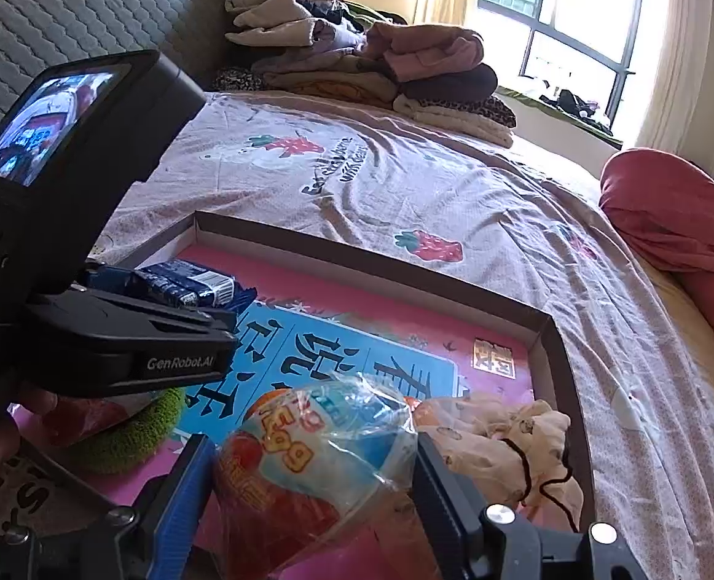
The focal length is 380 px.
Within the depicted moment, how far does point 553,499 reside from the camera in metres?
0.112

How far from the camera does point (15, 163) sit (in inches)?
2.67

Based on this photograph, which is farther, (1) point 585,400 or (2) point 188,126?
(2) point 188,126

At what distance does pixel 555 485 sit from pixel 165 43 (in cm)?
125.4

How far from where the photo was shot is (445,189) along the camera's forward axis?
52.1 cm

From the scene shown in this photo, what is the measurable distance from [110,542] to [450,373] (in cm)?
21.4

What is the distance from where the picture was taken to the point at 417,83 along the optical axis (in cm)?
102.0

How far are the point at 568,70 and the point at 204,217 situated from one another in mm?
3608

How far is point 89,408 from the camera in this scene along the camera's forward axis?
118 millimetres

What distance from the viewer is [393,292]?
0.945ft

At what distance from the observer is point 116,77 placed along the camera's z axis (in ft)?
0.261

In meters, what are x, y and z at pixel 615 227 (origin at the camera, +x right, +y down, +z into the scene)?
(0.551, -0.152, 0.657)

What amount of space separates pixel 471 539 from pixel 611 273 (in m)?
0.522

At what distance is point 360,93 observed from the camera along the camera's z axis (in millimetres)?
1103

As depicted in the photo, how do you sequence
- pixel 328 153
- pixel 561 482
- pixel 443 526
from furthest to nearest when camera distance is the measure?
pixel 328 153 > pixel 561 482 > pixel 443 526

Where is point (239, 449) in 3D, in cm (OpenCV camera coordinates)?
(-3.4, 4.7, 10.0)

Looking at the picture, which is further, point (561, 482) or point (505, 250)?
point (505, 250)

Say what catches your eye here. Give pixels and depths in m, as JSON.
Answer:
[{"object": "green scrubber", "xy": [131, 437], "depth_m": 0.132}, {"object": "plastic-wrapped toy egg", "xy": [309, 461], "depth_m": 0.096}]
